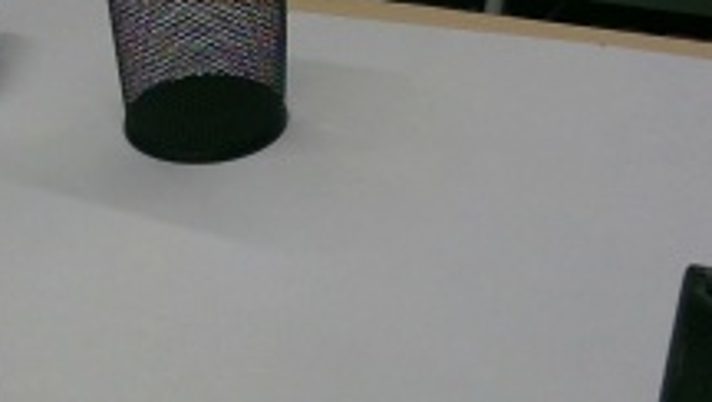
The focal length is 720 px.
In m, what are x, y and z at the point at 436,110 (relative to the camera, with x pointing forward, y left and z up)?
(0.383, -0.040, 0.046)

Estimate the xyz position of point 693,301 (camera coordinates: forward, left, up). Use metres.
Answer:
(0.090, -0.039, -0.012)

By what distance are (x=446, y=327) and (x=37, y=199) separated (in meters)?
0.185

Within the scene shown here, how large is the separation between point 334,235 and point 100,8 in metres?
0.308

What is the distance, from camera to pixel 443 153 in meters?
0.348

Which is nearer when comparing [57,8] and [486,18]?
[57,8]

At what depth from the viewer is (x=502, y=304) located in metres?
0.263

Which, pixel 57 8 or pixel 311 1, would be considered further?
pixel 311 1

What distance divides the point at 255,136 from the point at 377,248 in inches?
3.60

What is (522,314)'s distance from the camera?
0.851ft

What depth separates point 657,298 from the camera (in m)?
0.271

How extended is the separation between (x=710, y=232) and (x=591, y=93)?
0.122 m

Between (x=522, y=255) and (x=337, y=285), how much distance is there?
7.4 centimetres

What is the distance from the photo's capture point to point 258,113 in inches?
13.16

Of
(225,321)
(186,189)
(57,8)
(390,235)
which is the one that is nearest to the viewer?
(225,321)

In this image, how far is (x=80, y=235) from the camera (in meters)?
0.284

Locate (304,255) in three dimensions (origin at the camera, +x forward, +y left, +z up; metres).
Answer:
(0.280, 0.021, -0.021)

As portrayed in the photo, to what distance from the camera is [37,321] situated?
0.242 m

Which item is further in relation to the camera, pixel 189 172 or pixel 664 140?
pixel 664 140

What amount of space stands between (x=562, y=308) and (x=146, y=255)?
15.6 centimetres

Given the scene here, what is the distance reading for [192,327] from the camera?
24.4cm

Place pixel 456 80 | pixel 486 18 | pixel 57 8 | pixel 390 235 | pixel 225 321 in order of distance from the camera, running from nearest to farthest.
pixel 225 321 → pixel 390 235 → pixel 456 80 → pixel 57 8 → pixel 486 18

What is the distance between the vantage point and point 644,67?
0.431m
